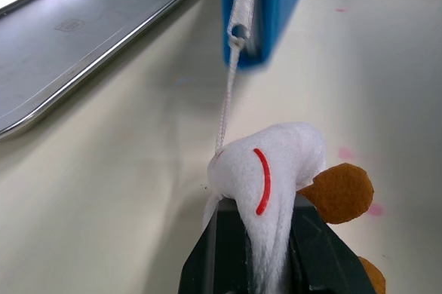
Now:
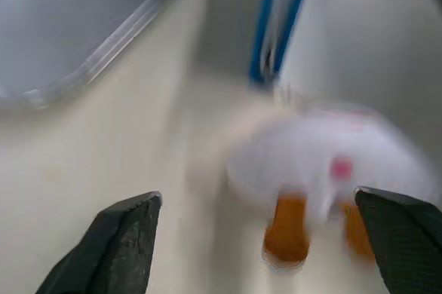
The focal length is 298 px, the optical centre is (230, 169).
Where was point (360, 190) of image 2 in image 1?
on the gripper
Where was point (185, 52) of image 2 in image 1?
[170, 63]
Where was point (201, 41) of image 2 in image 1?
[193, 48]
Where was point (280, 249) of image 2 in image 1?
moved
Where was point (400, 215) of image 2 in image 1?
on the gripper
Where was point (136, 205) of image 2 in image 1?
on the gripper
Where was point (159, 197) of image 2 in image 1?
on the gripper
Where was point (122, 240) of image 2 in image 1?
on the gripper
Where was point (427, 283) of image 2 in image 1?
on the gripper
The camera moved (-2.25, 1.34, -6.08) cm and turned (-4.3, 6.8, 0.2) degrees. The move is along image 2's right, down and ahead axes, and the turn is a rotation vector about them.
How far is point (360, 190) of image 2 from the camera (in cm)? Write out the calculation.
Same point in image 1: it moves with the camera, so can't triangulate
Depth by eye ≈ 10.0 cm
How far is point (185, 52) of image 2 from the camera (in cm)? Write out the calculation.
Same point in image 1: (170, 63)
Lens distortion: small
With the camera's turn undone = (170, 63) rotated by (4.3, -6.8, -0.2) degrees = (129, 33)
Disparity in x = 129 - 185 = -56 px
Pixels from centre = 129 - 230 = -101 px
Depth = (focal length · move right - pixels from centre · move ahead) / disparity = (298 · (-2.25) - (-101) · (-6.08)) / (-56) = (-670.5 - 614.08) / (-56) = -1284.58 / (-56) = 22.9 cm
